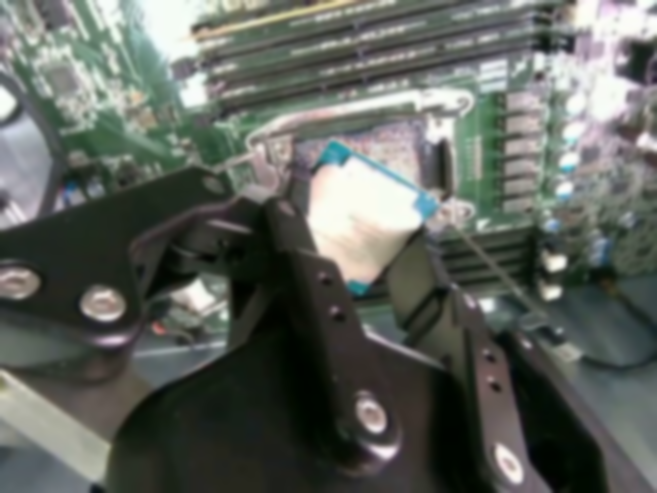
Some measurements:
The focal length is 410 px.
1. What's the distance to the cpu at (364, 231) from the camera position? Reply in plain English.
Estimated at 149 mm.
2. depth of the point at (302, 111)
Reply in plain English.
It's 178 mm away.
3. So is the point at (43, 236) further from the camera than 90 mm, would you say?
nope
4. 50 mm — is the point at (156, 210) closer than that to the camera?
nope
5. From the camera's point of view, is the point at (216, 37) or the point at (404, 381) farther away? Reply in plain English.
The point at (216, 37) is further away.
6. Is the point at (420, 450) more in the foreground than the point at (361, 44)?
yep
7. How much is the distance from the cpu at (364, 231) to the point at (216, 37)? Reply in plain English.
I'd say 97 mm.
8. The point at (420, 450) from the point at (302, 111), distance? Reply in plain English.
~147 mm
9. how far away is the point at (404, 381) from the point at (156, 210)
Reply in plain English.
62 mm
